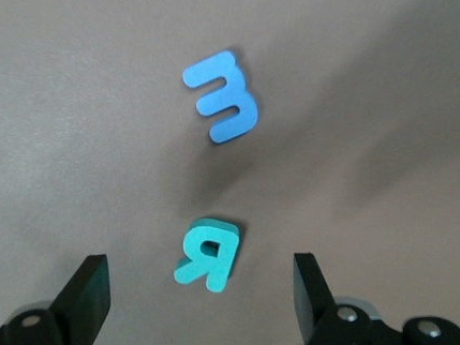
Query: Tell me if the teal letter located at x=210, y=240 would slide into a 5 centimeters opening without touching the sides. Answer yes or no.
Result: Yes.
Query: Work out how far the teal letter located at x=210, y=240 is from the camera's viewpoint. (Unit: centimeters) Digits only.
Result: 20.1
